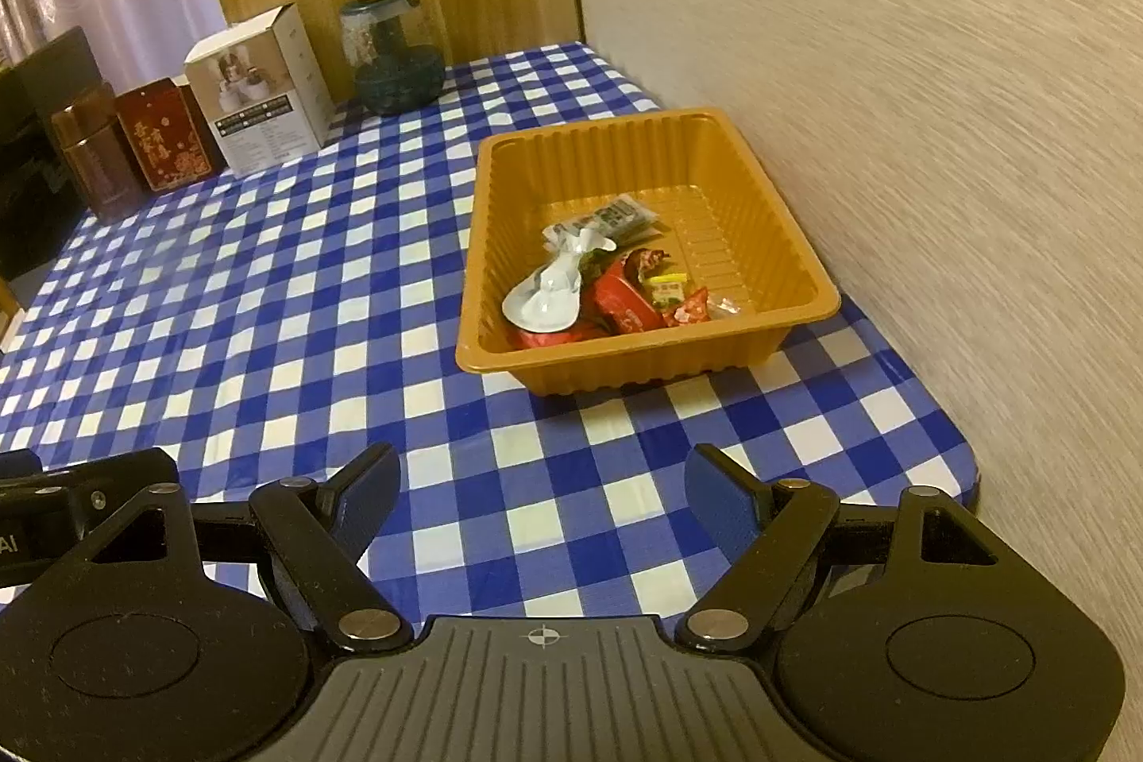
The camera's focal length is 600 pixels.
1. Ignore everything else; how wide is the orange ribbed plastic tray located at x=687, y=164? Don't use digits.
twenty-two centimetres
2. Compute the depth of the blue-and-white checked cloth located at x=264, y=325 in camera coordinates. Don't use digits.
forty-eight centimetres
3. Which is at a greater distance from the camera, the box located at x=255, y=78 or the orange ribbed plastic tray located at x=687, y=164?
the box
